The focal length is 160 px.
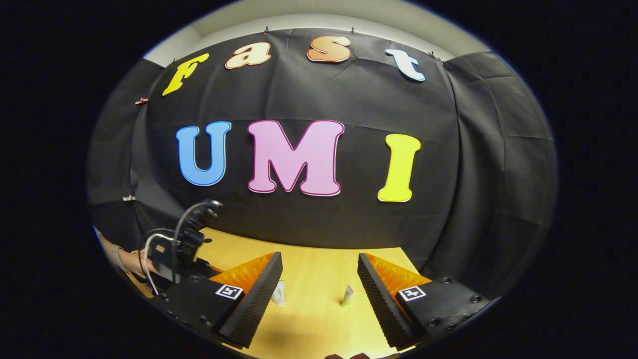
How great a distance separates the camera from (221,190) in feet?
1.963

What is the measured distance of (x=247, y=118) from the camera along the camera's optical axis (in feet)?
1.701

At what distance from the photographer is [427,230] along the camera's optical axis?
2.099 feet

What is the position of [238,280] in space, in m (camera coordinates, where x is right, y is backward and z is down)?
(-0.057, -0.080, 0.076)

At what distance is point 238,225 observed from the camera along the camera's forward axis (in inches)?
26.09

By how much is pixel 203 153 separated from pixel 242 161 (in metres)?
0.219

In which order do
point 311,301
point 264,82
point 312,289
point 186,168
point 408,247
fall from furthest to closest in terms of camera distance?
point 408,247 → point 186,168 → point 264,82 → point 312,289 → point 311,301

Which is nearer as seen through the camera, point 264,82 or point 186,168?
point 264,82

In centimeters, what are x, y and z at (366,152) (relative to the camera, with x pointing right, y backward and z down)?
(16.8, -55.5, -13.1)

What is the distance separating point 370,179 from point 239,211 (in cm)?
56.9

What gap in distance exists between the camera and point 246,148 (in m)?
0.548

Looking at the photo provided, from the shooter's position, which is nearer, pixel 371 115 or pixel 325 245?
pixel 371 115

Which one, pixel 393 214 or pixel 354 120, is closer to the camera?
pixel 354 120

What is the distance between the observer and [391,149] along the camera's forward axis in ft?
1.803

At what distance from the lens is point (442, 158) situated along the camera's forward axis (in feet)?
1.819

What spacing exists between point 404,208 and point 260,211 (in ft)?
2.005

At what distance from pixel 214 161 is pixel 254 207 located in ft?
0.940

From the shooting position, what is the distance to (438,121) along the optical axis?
0.517 metres

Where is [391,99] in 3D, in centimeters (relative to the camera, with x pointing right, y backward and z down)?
(28.5, -50.6, -38.3)

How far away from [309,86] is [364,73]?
240mm

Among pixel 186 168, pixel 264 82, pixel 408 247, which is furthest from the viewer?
pixel 408 247

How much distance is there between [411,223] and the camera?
0.629 metres

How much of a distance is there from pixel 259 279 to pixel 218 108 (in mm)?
717
